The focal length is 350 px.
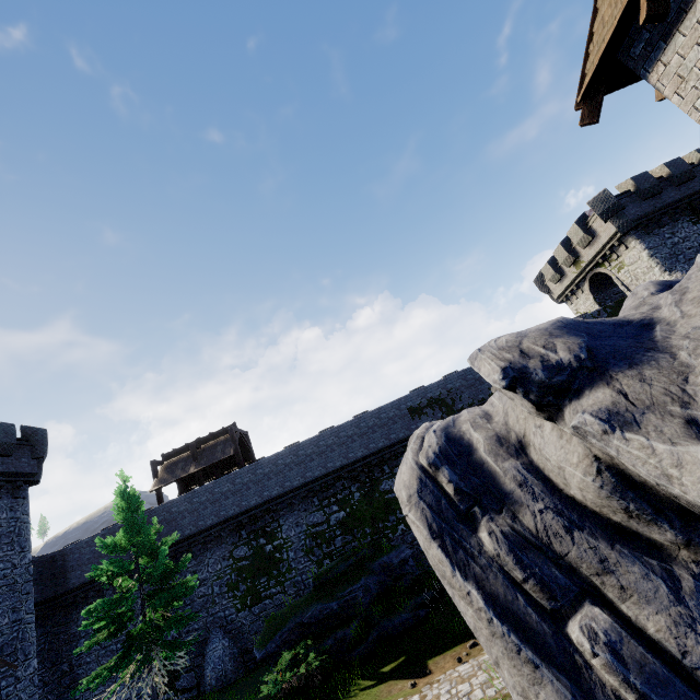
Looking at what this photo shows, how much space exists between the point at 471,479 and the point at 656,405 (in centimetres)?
212

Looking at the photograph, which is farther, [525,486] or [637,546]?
[525,486]

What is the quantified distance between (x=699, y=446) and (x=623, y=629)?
67.2 inches

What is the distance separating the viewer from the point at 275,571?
70.4 ft

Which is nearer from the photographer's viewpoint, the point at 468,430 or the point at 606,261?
the point at 468,430

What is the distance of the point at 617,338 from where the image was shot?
3439 mm

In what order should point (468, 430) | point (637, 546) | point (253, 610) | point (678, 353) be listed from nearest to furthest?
point (678, 353), point (637, 546), point (468, 430), point (253, 610)

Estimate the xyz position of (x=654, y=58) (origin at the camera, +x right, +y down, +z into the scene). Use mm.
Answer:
(4957, -4743, 5695)

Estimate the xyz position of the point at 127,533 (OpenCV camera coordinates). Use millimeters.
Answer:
(-9783, 8052, 15383)

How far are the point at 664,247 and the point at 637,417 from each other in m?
28.3

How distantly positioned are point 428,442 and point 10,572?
24743 mm

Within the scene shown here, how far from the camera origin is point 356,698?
11414mm

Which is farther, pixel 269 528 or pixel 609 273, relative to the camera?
pixel 609 273

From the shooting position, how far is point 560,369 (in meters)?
3.16

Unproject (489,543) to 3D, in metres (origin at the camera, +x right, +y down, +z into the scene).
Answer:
(1.45, 2.00, 3.63)

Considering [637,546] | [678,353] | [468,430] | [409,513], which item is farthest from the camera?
[468,430]

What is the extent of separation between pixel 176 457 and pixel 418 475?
26.5 metres

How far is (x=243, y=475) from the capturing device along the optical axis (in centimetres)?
2323

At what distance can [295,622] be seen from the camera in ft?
51.2

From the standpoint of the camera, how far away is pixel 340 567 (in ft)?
58.2

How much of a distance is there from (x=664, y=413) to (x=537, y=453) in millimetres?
1541

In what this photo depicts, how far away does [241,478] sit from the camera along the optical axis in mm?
23172

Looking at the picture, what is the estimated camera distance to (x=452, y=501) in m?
4.14
